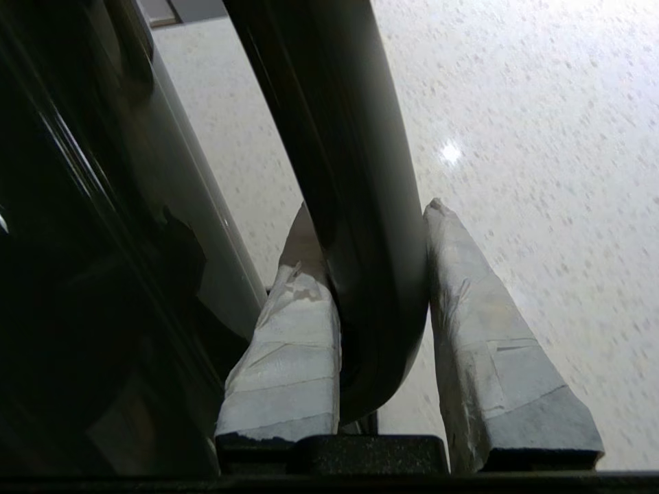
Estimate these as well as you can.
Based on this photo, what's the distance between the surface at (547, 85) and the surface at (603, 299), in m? About 0.179 m apart.
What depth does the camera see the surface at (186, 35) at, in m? Roughly 0.432 m from the viewpoint.
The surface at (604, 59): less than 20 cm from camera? no
